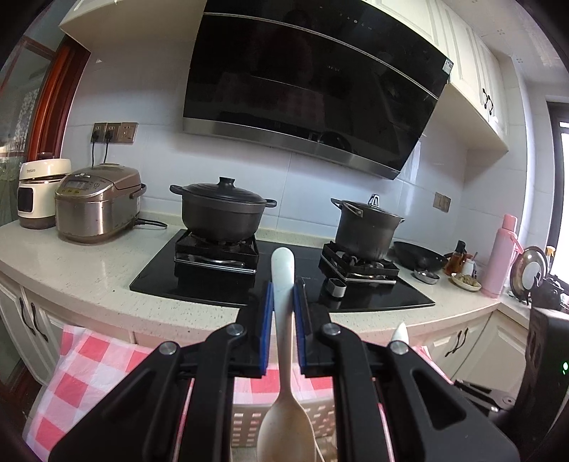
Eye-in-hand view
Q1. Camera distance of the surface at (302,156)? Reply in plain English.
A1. That's 86.6 centimeters.

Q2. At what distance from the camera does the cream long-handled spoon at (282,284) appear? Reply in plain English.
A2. Maybe 12.5 centimeters.

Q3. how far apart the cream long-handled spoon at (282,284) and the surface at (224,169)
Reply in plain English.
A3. Close to 78.3 centimeters.

